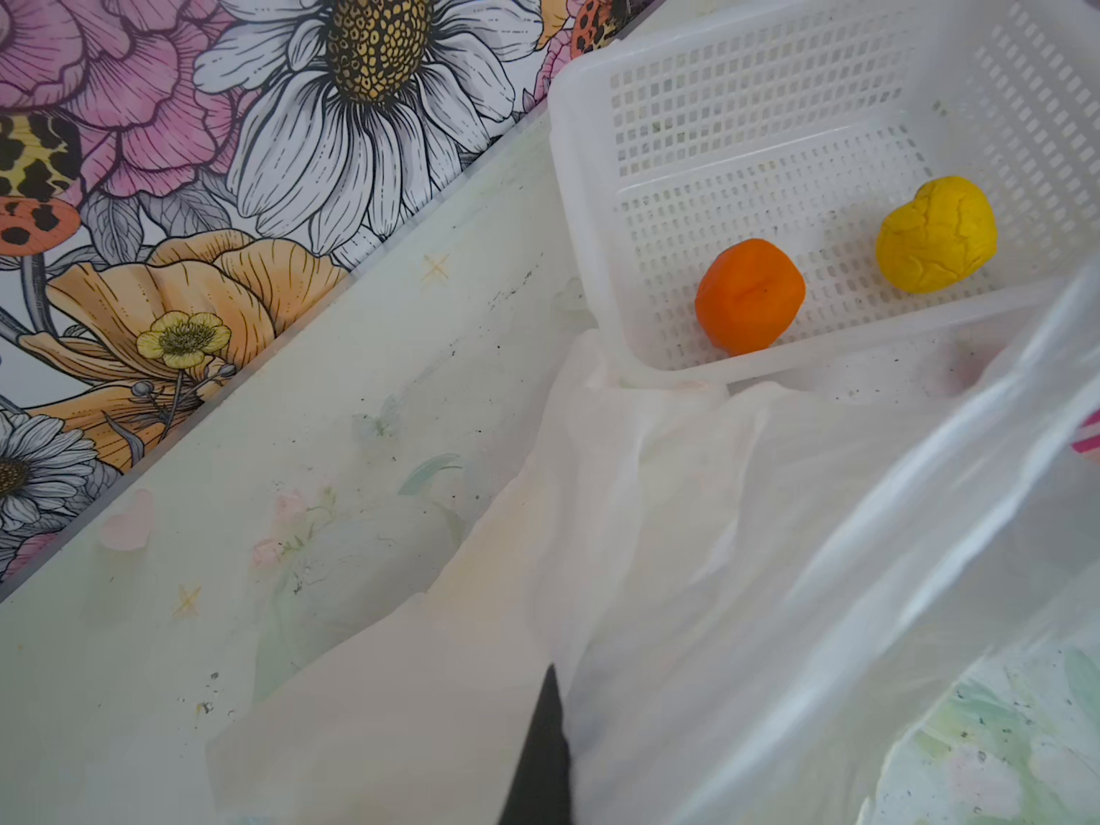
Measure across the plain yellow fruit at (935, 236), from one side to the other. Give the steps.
True size ≈ 6.4 cm
Edge pixels: (907, 203), (969, 275)
Size in the image = √((969 - 907)² + (275 - 203)²) = 95 px
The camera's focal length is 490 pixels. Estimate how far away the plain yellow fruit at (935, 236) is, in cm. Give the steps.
Distance from the camera = focal length × true size / size in the image = 490 × 6.4 / 95 = 33.0 cm
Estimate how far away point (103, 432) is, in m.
0.42
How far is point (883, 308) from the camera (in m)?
0.38
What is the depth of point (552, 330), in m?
0.42
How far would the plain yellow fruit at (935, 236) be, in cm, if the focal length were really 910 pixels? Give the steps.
Distance from the camera = focal length × true size / size in the image = 910 × 6.4 / 95 = 61.3 cm
